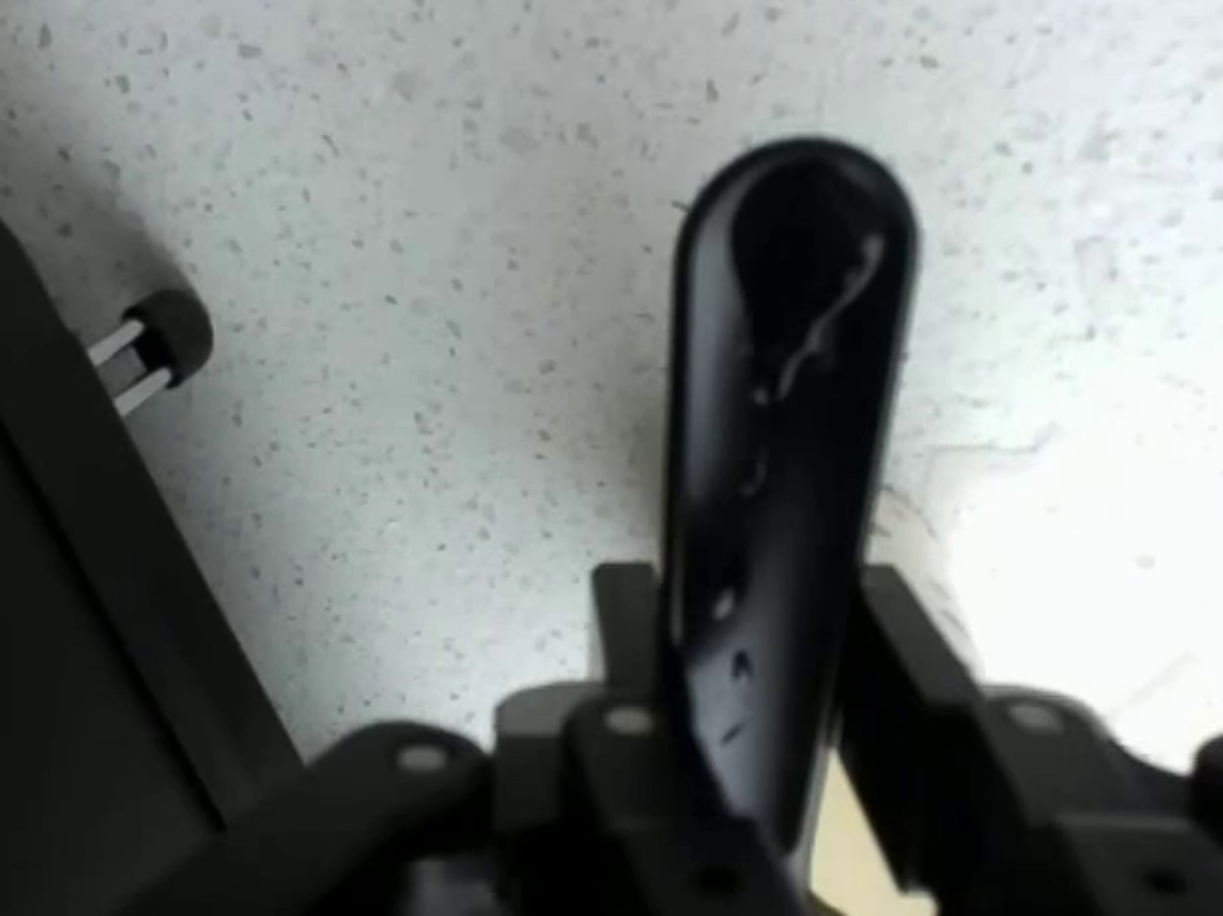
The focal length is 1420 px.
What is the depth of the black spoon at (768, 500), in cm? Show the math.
Physical size ≈ 1.9 cm
Opposite edges: (667, 484), (867, 516)
Size in the image = √((867 − 667)² + (516 − 484)²) = 203 px
Distance from the camera = focal length × physical size / size in the image = 1420 × 1.9 / 203 = 13.3 cm
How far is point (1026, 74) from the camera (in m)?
0.26
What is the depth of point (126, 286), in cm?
32.5
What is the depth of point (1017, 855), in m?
0.11
